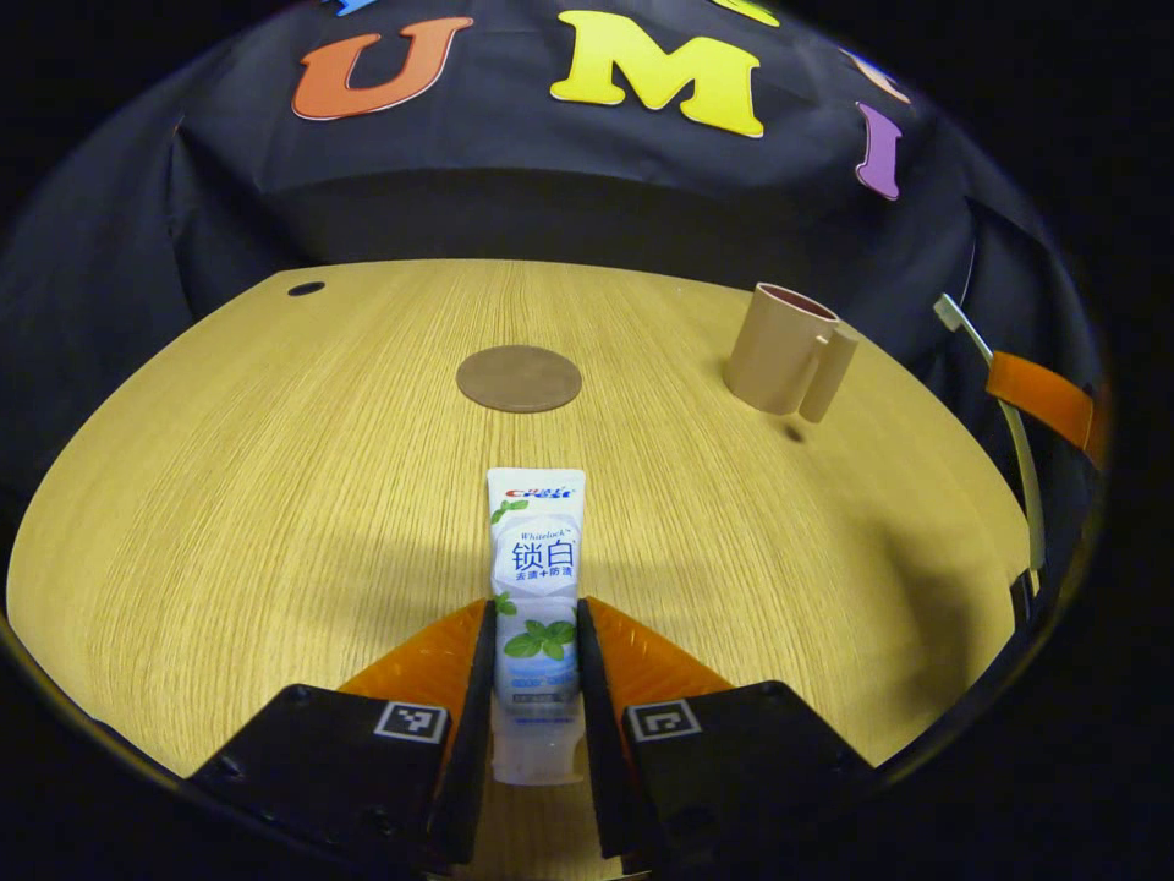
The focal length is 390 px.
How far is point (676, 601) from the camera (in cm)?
16.2
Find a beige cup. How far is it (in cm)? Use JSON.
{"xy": [785, 349], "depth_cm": 24.4}
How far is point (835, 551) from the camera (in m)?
0.184
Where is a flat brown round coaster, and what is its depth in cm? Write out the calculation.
Location: (519, 378)
Edge pixels: (455, 378), (581, 378)
Size in pixels = 581 - 455 = 126 px
Physical size ~ 9.6 cm
Depth = focal length * physical size / size in pixels = 390 * 9.6 / 126 = 29.7 cm
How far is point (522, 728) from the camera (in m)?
0.095
